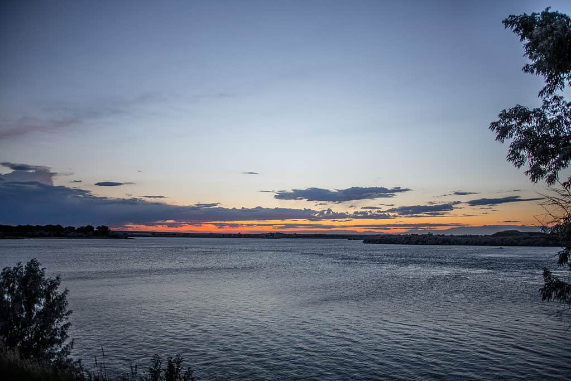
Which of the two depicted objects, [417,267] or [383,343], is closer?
[383,343]

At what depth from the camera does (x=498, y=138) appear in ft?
54.0

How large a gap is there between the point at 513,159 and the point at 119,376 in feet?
61.8

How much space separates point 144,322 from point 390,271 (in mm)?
47594

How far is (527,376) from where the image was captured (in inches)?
679

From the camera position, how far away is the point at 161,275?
196 ft

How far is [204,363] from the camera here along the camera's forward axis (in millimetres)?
19219

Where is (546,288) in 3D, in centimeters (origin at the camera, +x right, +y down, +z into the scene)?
(1084, 405, 1605)

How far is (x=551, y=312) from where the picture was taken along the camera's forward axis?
29938 millimetres

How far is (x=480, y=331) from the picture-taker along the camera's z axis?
80.9 ft

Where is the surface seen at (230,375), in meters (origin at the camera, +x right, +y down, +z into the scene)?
(-2.51, 8.46, 17.72)

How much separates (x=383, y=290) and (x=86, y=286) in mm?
34932

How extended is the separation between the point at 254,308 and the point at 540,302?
81.4 ft

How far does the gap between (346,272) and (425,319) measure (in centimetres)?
3643

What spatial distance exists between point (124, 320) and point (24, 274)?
36.0ft

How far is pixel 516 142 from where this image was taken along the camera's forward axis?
15984mm

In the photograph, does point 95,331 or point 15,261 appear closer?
point 95,331

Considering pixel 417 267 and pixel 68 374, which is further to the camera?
pixel 417 267

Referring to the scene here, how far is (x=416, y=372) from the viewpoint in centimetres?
1770

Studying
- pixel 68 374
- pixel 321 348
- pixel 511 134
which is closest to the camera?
pixel 68 374

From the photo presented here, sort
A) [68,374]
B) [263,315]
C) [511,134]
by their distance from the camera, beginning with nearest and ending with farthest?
1. [68,374]
2. [511,134]
3. [263,315]

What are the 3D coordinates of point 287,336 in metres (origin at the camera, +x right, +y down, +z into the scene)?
(0.14, 9.03, 23.98)

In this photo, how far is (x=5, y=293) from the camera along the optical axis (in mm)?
17578
